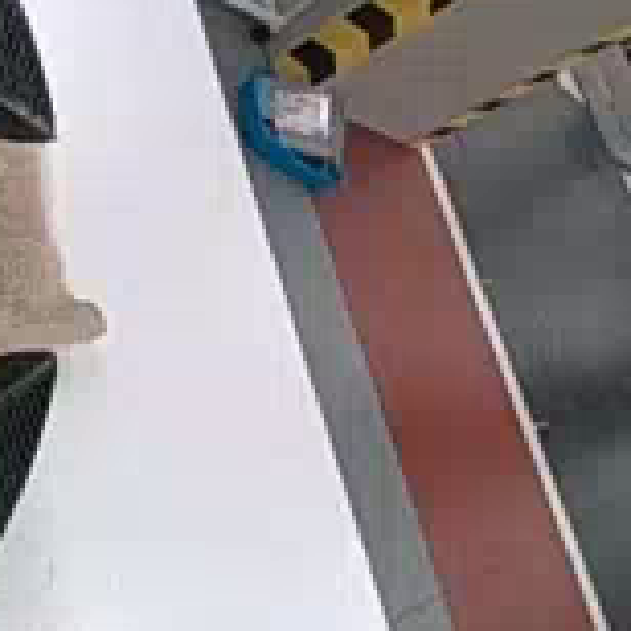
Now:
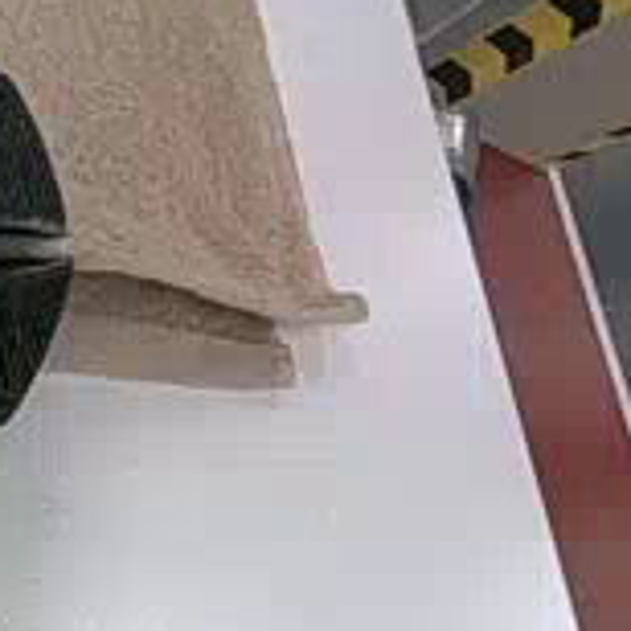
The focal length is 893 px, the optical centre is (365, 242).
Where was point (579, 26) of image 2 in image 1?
[438, 2]
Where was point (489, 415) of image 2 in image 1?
[288, 423]
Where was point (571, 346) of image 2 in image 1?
[451, 321]
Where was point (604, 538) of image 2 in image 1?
[492, 508]
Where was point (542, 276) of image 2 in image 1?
[419, 253]
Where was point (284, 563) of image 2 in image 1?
out of view
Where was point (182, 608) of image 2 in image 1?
out of view
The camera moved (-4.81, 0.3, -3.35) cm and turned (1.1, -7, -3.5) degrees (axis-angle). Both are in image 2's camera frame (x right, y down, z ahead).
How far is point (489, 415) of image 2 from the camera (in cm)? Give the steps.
In image 1: (288, 423)
Lens distortion: small
Without the rotation = (288, 423) rotated by (-1.1, 7, 3.5) degrees = (386, 438)
Parallax in x = 386 - 489 = -103 px
Pixels from centre = 386 - 365 = 21 px
Depth = (focal length × move right - pixels from centre × move ahead) / parallax = (893 × (-4.81) - 21 × (-3.35)) / (-103) = (-4295.33 - (-70.35)) / (-103) = -4224.98 / (-103) = 41.0 cm
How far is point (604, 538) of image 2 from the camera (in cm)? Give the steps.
In image 1: (492, 508)
Lens distortion: small
Without the rotation = (492, 508) rotated by (-1.1, 7, 3.5) degrees = (589, 544)
Parallax in x = 589 - 604 = -15 px
Pixels from centre = 589 - 365 = 224 px
Depth = (focal length × move right - pixels from centre × move ahead) / parallax = (893 × (-4.81) - 224 × (-3.35)) / (-15) = (-4295.33 - (-750.4)) / (-15) = -3544.93 / (-15) = 236.3 cm
